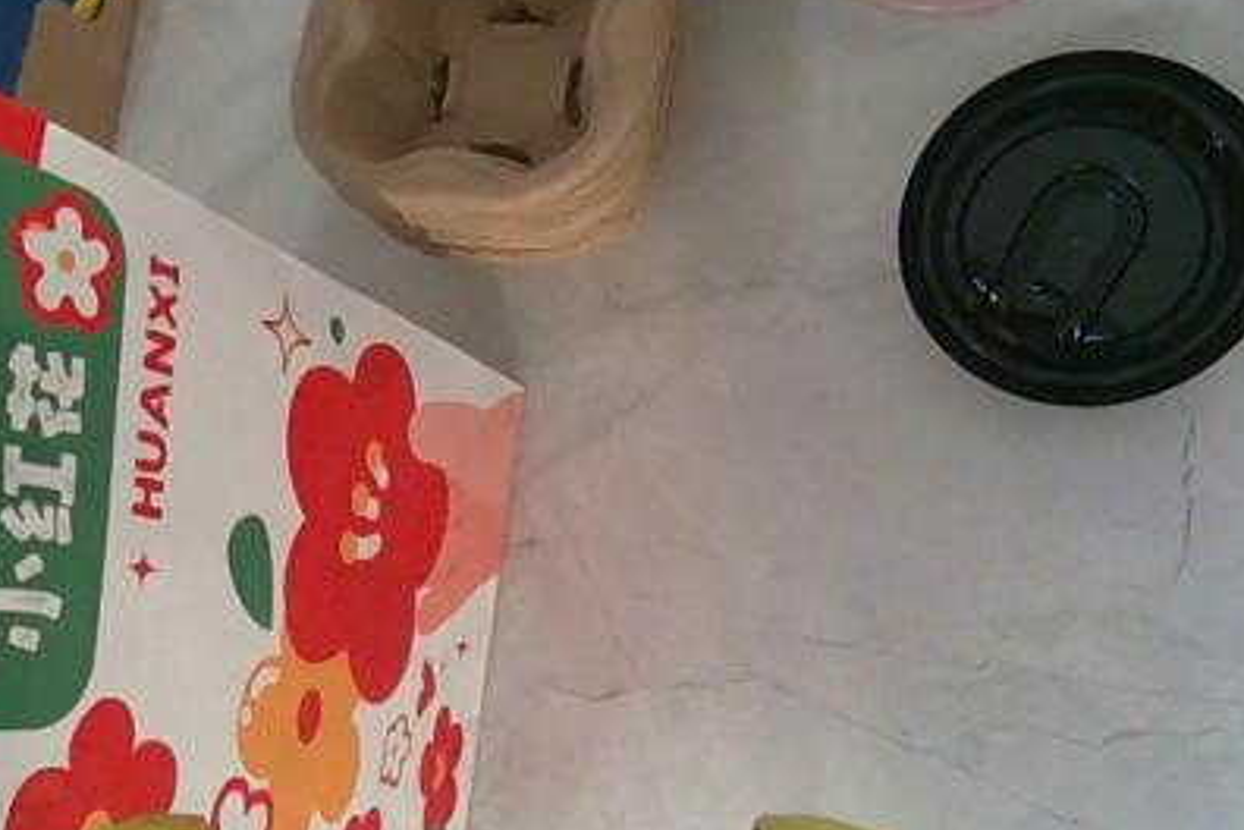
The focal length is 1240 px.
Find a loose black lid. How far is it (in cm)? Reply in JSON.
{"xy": [1091, 227], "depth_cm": 32.8}
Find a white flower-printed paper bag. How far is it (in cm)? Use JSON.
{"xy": [67, 567], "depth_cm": 21.2}
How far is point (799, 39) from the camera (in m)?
0.401
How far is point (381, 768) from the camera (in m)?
0.322
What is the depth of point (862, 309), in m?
0.374
